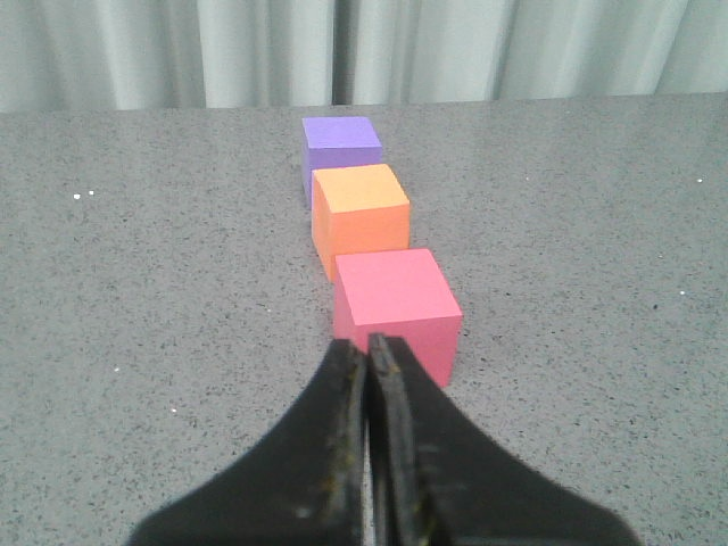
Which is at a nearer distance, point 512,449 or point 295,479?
point 295,479

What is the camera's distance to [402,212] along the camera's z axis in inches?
15.25

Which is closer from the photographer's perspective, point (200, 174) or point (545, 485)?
point (545, 485)

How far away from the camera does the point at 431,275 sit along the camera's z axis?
1.065 ft

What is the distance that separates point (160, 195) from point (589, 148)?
450 mm

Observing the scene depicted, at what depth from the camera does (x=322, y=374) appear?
97mm

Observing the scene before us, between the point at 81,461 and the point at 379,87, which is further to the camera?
the point at 379,87

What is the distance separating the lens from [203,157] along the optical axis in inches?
21.49

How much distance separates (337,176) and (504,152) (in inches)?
10.16

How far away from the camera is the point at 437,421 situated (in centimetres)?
7.9

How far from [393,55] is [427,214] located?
28.2 centimetres

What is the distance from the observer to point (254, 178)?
0.523m

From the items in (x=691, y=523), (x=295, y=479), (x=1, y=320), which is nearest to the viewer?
(x=295, y=479)

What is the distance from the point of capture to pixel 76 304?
372 mm

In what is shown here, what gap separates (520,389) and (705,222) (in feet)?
0.964

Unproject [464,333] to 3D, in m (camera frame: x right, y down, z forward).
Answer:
(0.067, 0.058, 0.374)

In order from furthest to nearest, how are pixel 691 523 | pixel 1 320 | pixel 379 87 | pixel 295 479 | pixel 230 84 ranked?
pixel 379 87 → pixel 230 84 → pixel 1 320 → pixel 691 523 → pixel 295 479

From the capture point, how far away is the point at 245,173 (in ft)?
1.730

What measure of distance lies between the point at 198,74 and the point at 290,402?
0.465m

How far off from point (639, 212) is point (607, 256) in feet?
0.295

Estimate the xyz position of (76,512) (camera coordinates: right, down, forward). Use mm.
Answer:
(-134, 123, 262)

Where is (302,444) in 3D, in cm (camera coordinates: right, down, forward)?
(-0.8, 2.6, 7.3)

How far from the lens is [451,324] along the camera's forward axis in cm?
30.2
